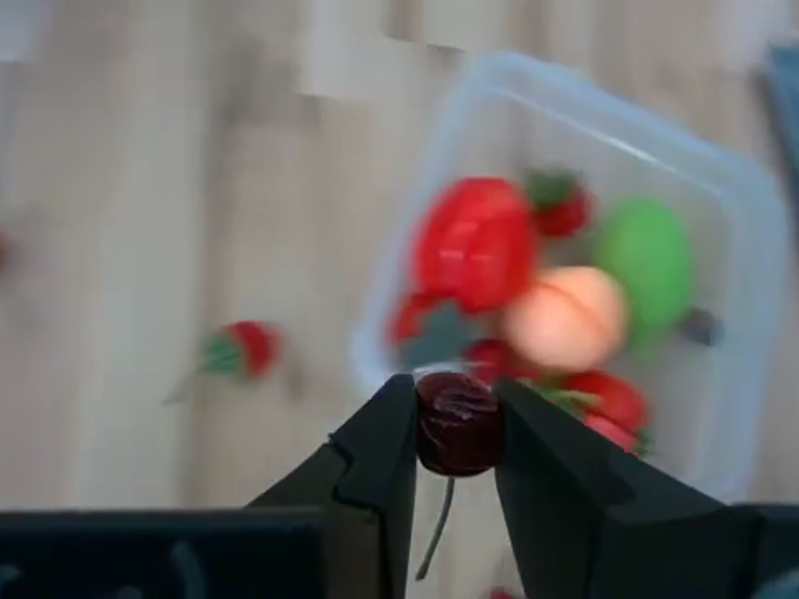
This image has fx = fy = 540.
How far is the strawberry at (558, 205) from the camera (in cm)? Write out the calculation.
True size ≈ 3.4 cm
Opposite edges: (557, 170), (560, 237)
Size in pixels = √((560 - 557)² + (237 - 170)²) = 67 px
Distance from the camera = focal length × true size / size in pixels = 540 × 3.4 / 67 = 27.4 cm
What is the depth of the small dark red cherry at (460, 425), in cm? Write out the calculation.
True size ≈ 1.8 cm
Opposite edges: (460, 373), (460, 476)
Size in pixels = 476 - 373 = 103 px
Distance from the camera = focal length × true size / size in pixels = 540 × 1.8 / 103 = 9.4 cm
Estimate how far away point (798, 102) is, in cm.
34.6
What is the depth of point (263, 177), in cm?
27.6
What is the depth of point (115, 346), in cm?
24.3
